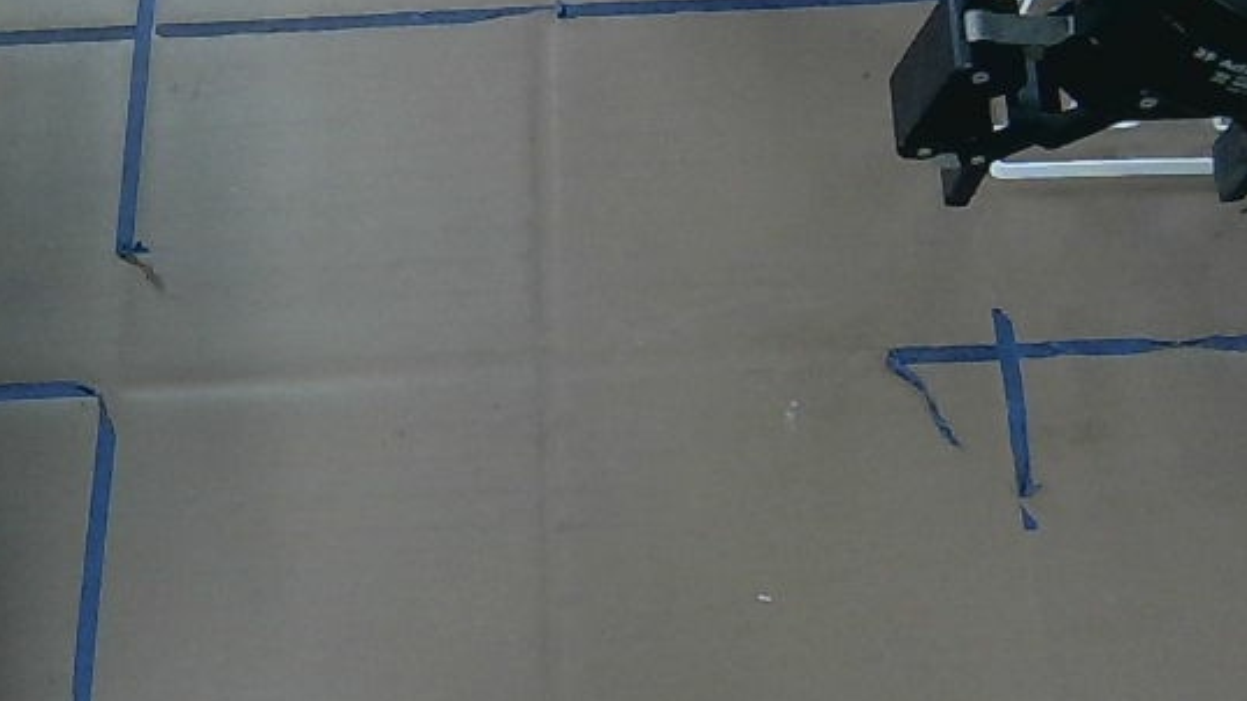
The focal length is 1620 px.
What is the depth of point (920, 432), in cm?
86.1
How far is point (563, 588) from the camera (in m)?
0.832
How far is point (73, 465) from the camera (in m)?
0.874
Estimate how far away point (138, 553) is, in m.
0.854
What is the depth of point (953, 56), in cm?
45.8
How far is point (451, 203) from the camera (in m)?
0.933
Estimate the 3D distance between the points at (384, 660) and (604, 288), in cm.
23.9
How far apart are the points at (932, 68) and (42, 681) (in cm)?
56.2
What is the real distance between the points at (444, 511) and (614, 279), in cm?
16.4
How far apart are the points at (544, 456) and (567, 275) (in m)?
0.110
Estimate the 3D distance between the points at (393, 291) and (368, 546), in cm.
14.9
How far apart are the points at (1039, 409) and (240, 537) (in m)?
0.429
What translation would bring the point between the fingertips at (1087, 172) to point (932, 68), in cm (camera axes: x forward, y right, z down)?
-7.5, -7.2, -2.0
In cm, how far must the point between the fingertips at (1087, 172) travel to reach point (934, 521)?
32.2
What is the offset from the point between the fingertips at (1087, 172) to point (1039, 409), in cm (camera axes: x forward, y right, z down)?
31.3, 8.5, 8.3
